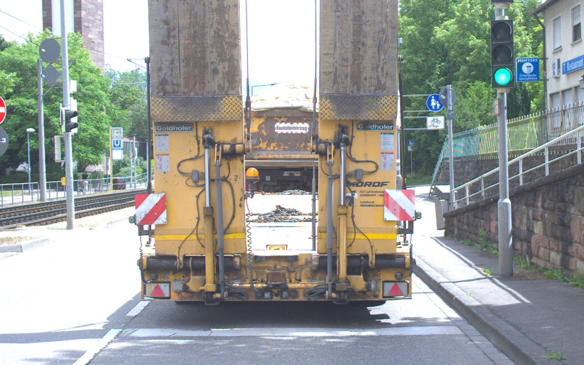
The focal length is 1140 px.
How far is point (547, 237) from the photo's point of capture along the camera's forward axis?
14.4 meters

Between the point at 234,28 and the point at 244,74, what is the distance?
0.40m

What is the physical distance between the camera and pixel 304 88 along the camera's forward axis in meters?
21.6

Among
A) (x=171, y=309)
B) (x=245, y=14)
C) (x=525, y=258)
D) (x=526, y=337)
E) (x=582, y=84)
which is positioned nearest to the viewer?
(x=526, y=337)

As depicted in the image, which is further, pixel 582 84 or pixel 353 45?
pixel 582 84

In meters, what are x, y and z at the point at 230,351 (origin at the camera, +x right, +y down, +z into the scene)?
(-0.51, 1.40, 9.51)

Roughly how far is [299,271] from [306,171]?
12493 millimetres

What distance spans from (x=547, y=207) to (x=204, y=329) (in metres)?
5.52

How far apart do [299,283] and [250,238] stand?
0.80 metres

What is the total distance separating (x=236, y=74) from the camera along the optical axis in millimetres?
10021

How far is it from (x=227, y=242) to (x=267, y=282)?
642 millimetres

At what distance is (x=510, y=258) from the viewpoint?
16591 millimetres

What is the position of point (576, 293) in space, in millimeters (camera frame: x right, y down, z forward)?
(2957, 1148, 11867)

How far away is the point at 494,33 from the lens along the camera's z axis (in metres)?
68.2

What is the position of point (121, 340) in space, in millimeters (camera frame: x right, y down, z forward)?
(-1496, 1378, 10030)

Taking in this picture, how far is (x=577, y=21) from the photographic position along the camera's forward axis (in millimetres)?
44717

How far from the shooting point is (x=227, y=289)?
33.4 ft

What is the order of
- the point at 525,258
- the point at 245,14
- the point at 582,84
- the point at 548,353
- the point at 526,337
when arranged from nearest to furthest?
1. the point at 548,353
2. the point at 526,337
3. the point at 245,14
4. the point at 525,258
5. the point at 582,84

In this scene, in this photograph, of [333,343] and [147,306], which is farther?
[147,306]

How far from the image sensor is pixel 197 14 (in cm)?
998

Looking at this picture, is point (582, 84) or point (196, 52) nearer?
point (196, 52)

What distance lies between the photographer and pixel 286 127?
2129cm

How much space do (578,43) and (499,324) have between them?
36.5m
